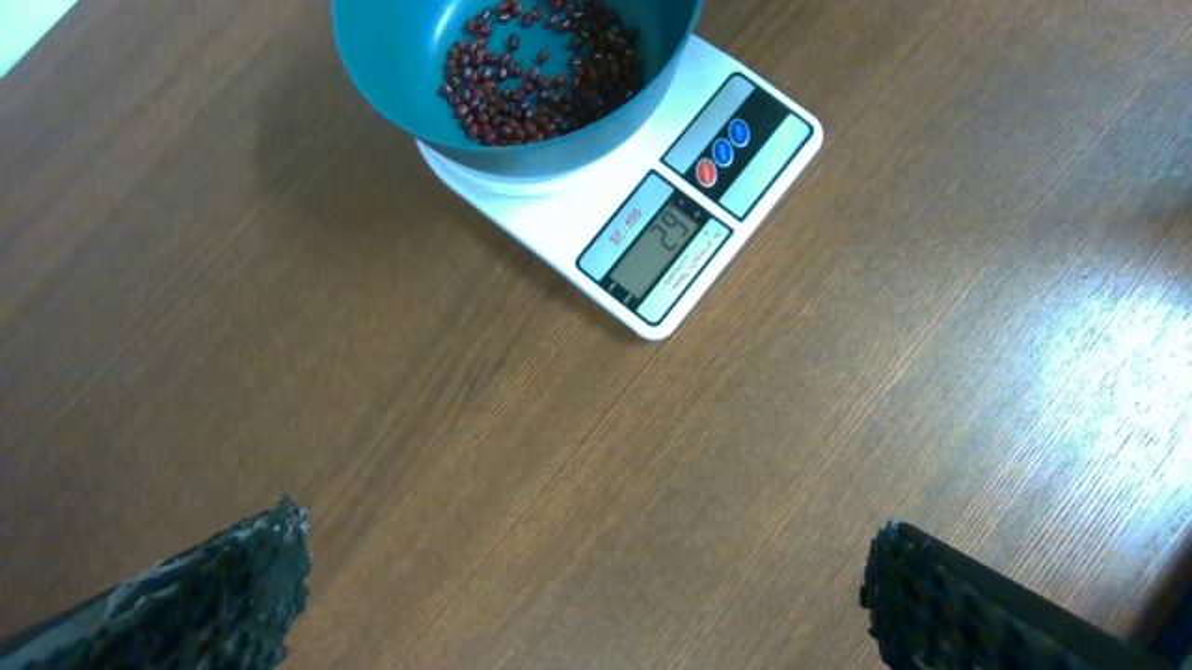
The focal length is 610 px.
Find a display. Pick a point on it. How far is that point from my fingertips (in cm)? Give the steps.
Where the fingertips would meet: at (591, 550), depth ≈ 9.5 cm
Display: at (663, 239), depth ≈ 32.1 cm
Forward = object depth − fingertip depth = 32.1 − 9.5 = 22.6 cm
Right of the fingertips ≈ 3.6 cm
Down from the fingertips ≈ -8.5 cm
Distance = √(forward² + right² + down²) = √(22.6² + 3.6² + (-8.5)²) = 24.4 cm
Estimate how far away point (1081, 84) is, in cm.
33.0
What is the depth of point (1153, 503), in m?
0.28
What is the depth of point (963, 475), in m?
0.30
